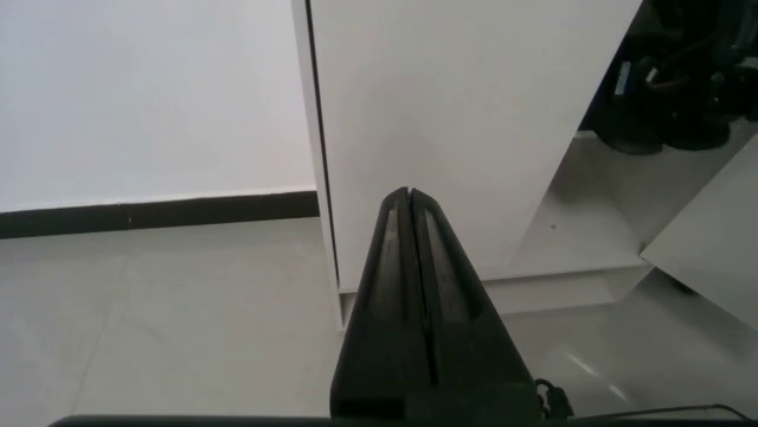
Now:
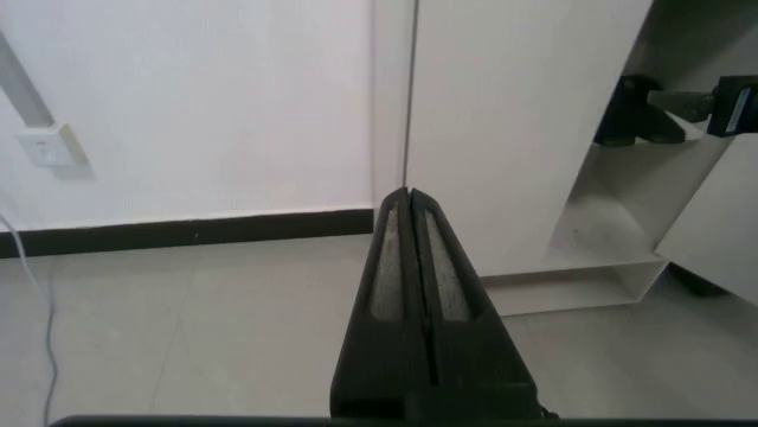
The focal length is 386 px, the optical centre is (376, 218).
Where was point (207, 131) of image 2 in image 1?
[113, 105]
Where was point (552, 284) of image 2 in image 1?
[523, 281]
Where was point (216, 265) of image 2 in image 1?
[149, 253]
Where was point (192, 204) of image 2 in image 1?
[114, 187]
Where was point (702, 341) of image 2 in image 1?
[686, 350]
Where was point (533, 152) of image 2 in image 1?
[483, 153]
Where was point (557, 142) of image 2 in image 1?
[514, 141]
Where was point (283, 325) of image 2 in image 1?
[217, 325]
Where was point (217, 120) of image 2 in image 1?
[122, 92]
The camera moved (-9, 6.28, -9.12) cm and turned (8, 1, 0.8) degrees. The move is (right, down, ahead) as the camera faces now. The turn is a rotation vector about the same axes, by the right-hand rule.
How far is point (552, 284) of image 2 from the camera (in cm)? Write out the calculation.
In image 1: (523, 281)
Lens distortion: small
Corrected for the turn = (523, 281) rotated by (-8, -1, -0.8) degrees = (521, 335)
Disparity in y = 335 - 284 = 51 px
Pixels from centre = 335 - 218 = 117 px
Depth = (focal length * move down - pixels from centre * move ahead) / disparity = (386 * 6.28 - 117 * (-9.12)) / 51 = (2424.08 - (-1067.04)) / 51 = 3491.12 / 51 = 68.5 cm
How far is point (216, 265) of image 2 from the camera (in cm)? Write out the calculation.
In image 1: (149, 253)
Lens distortion: small
Corrected for the turn = (149, 253) rotated by (-8, -1, -0.8) degrees = (135, 312)
Disparity in x = 135 - 216 = -81 px
Pixels from centre = 135 - 376 = -241 px
Depth = (focal length * move right - pixels from centre * move ahead) / disparity = (386 * (-9) - (-241) * (-9.12)) / (-81) = (-3474 - 2197.92) / (-81) = -5671.92 / (-81) = 70.0 cm
